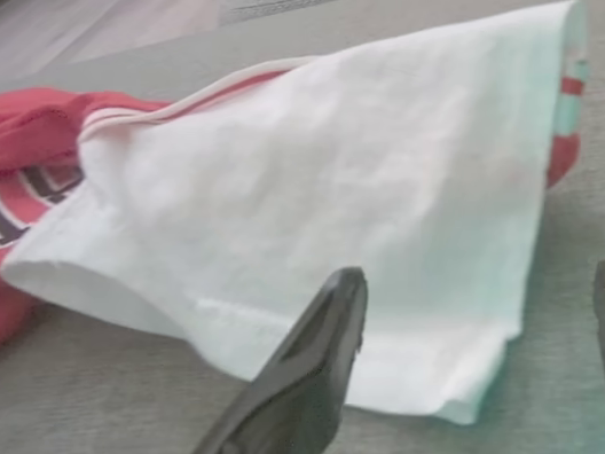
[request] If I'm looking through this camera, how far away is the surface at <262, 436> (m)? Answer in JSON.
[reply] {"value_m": 0.077}
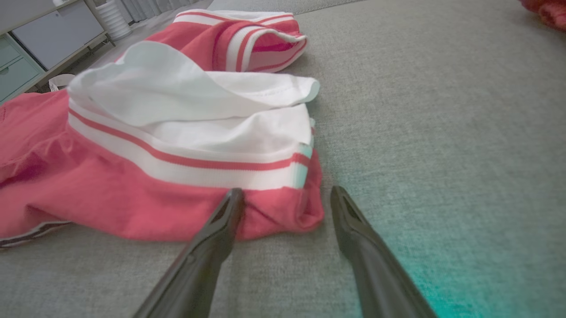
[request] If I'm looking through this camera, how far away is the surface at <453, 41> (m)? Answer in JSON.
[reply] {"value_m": 0.151}
